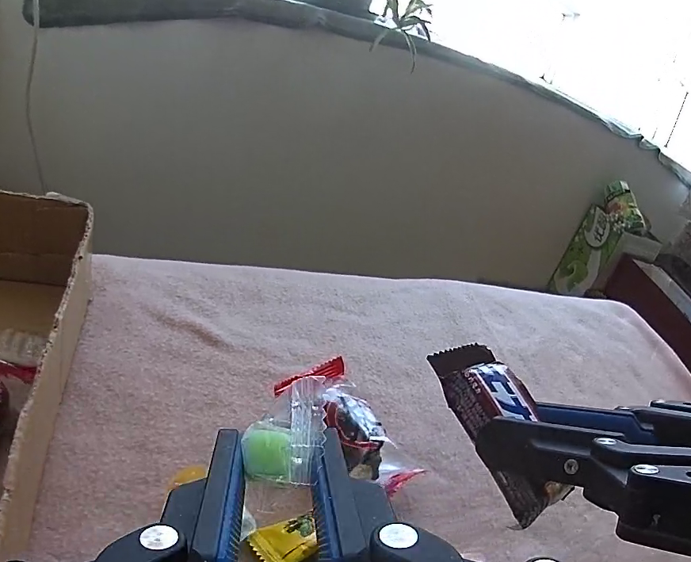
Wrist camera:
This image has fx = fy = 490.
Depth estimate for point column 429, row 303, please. roughly 15.6 inches
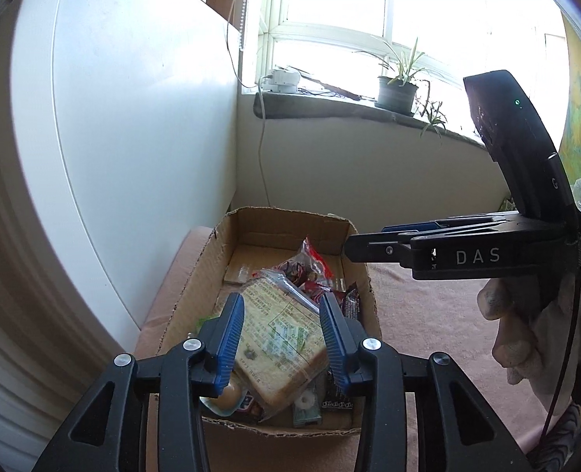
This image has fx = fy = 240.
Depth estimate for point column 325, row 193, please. roughly 30.5 inches
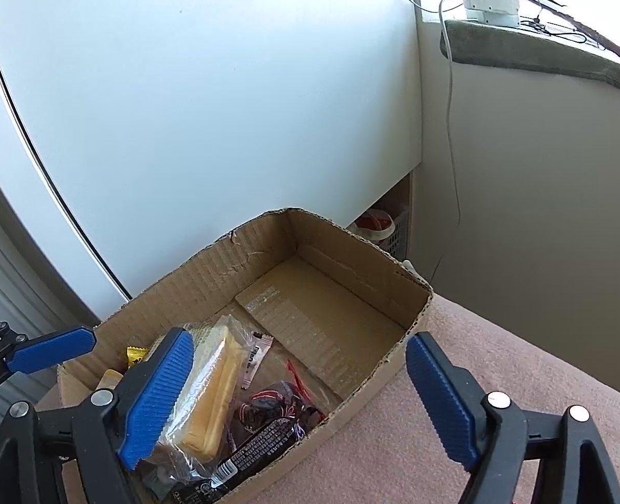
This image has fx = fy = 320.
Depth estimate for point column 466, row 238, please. roughly 25.9 inches
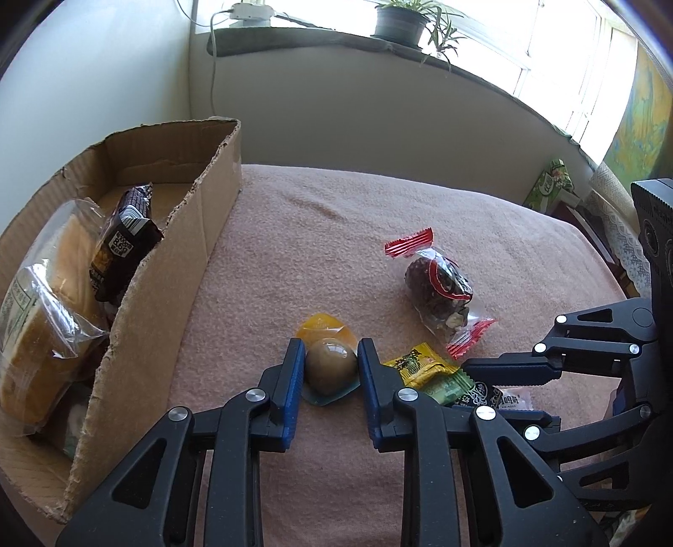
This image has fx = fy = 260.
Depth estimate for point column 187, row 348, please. roughly 4.6 inches
